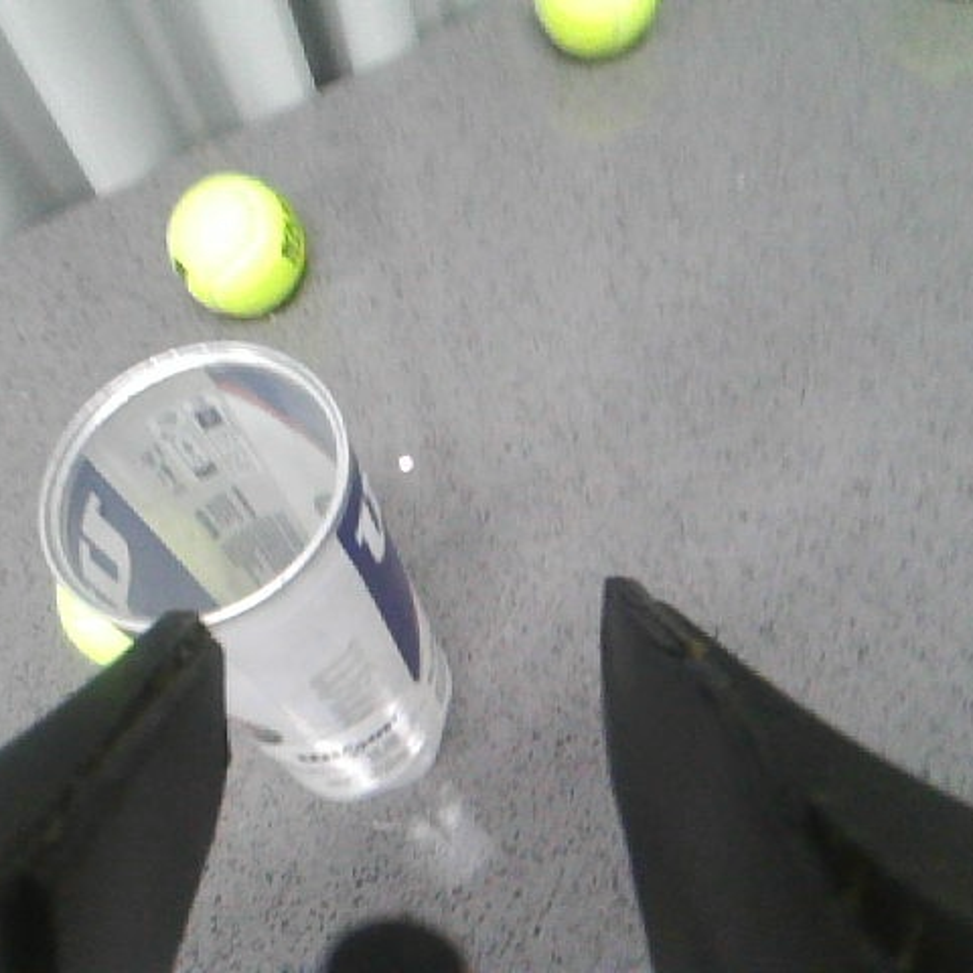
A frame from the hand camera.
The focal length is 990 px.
How wide is the tennis ball at x=234, y=238, so I know how far to open the claw?
Options: 2.5 cm | 4.2 cm | 11.5 cm | 7.0 cm

7.0 cm

Measure the tennis ball at x=234, y=238 to the can at x=207, y=491, straight line.
Options: 10.9 cm | 22.2 cm

22.2 cm

Need the closer of the tennis ball at x=234, y=238 and the can to the camera.
Options: the can | the tennis ball

the can

